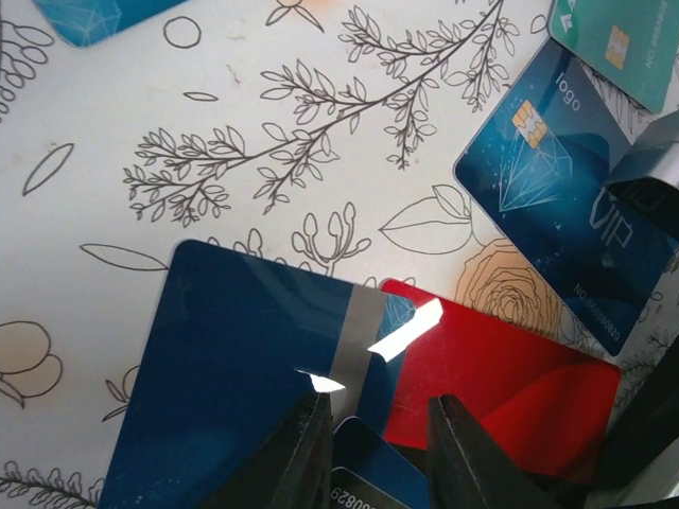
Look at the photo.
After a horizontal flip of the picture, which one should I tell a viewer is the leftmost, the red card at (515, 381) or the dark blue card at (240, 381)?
The red card
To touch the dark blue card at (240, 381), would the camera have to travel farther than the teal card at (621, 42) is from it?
No
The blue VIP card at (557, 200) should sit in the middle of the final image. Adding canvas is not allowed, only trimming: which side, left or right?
Left
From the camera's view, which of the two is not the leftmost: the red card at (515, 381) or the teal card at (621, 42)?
The teal card
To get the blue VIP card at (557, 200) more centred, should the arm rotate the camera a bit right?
Yes
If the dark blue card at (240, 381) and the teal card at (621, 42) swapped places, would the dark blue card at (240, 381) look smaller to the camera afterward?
Yes
